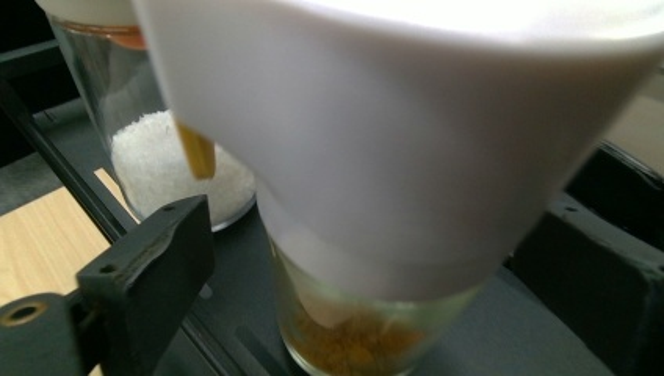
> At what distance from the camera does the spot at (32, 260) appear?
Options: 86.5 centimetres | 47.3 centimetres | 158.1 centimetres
47.3 centimetres
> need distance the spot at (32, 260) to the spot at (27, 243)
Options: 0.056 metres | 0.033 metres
0.033 metres
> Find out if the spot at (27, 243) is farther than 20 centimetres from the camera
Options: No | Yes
Yes
